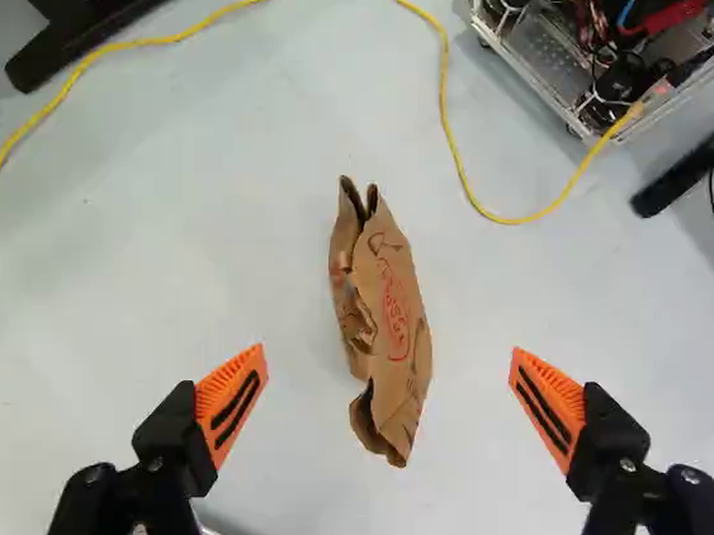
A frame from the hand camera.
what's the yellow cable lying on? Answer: it's lying on the pale floor.
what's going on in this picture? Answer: a gripper with two orange fingers is open over a pale surface with a crumpled piece of brown cardboard or paper on it, with a yellow cable and some equipment further back.
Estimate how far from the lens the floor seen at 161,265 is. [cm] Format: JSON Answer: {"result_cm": 71.8}
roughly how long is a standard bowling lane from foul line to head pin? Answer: it's about 60 feet, or a bit over 18 metres.
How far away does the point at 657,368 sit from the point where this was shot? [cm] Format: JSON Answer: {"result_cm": 65.8}
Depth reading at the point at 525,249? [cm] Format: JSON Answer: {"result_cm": 70.9}
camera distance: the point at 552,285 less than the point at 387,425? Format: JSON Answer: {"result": false}
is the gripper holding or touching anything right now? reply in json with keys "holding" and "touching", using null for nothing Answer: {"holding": null, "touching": null}
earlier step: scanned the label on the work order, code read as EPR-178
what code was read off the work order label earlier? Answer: EPR-178
